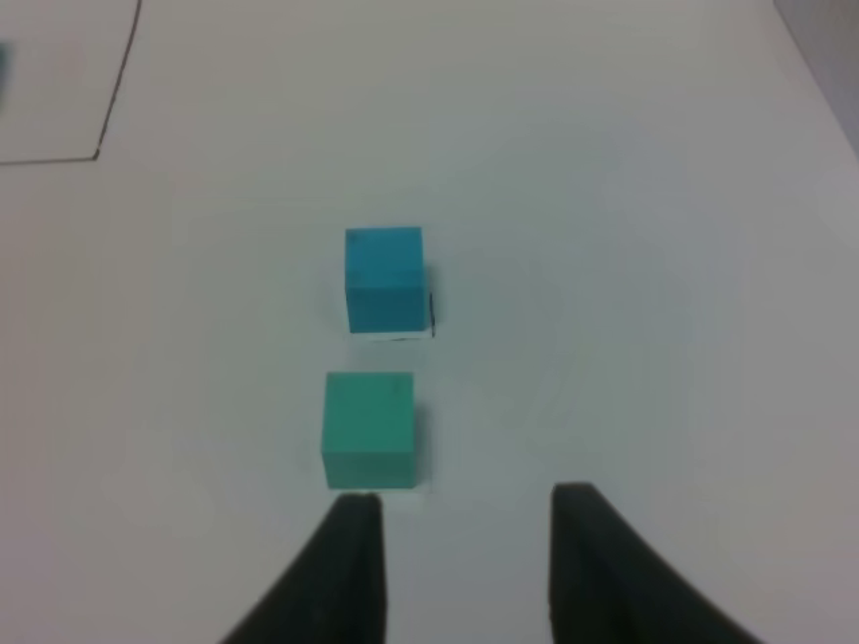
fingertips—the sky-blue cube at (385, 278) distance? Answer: 29.5 centimeters
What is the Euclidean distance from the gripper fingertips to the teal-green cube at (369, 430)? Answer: 24.3 centimeters
